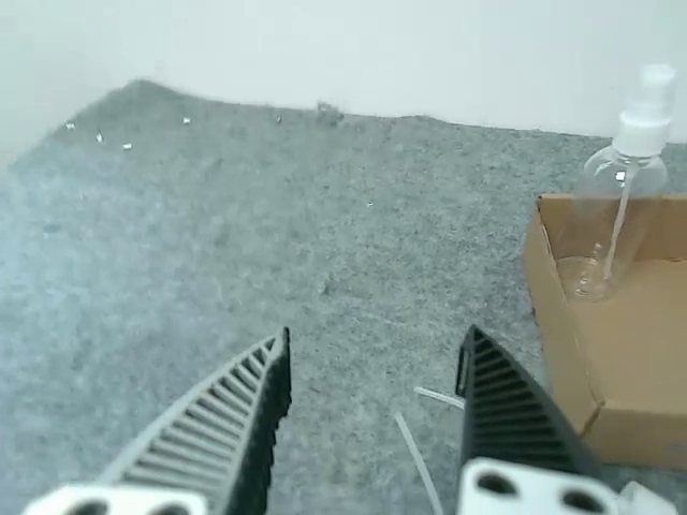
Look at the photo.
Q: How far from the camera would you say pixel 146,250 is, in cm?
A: 37.0 cm.
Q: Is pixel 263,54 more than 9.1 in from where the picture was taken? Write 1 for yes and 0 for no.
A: 1
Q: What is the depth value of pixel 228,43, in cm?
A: 58.2 cm.
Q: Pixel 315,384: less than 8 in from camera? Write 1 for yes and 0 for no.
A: 0
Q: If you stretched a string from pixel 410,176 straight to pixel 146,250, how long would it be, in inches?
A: 9.0 in.
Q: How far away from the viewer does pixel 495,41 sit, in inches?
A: 19.2 in.
